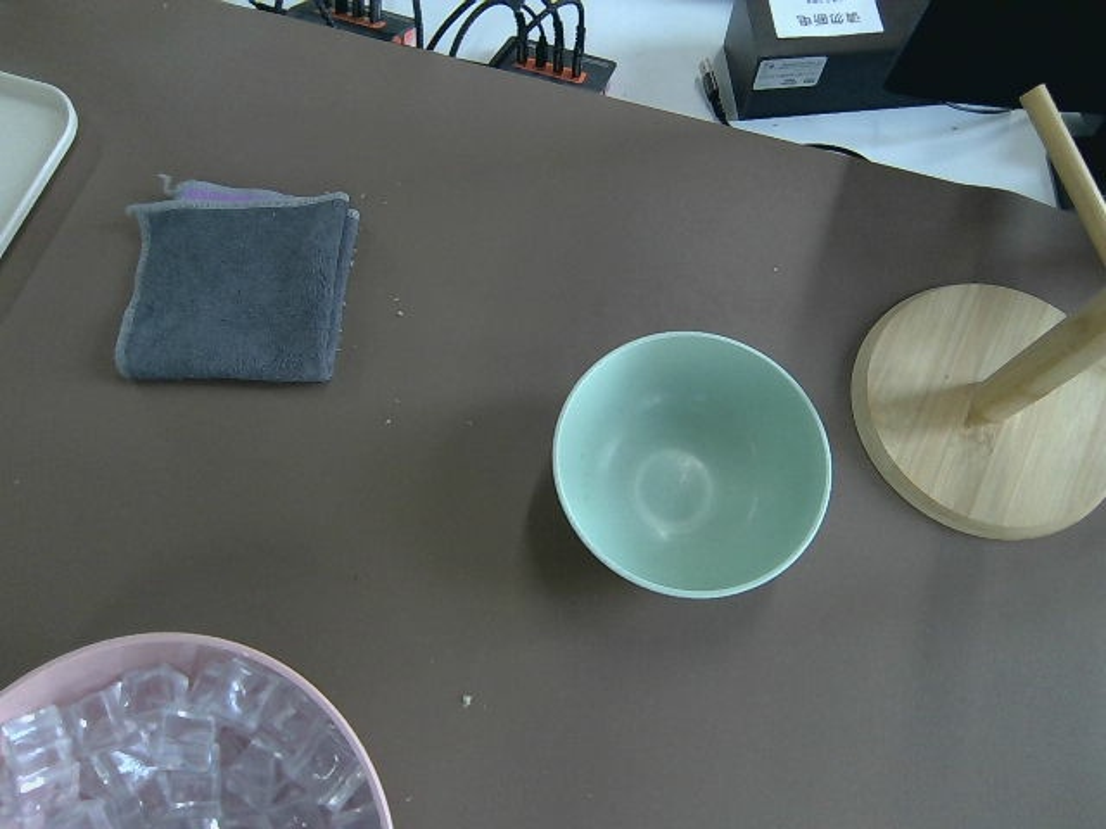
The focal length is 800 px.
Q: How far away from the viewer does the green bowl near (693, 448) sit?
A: 435 mm.
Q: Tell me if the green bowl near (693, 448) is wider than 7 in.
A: no
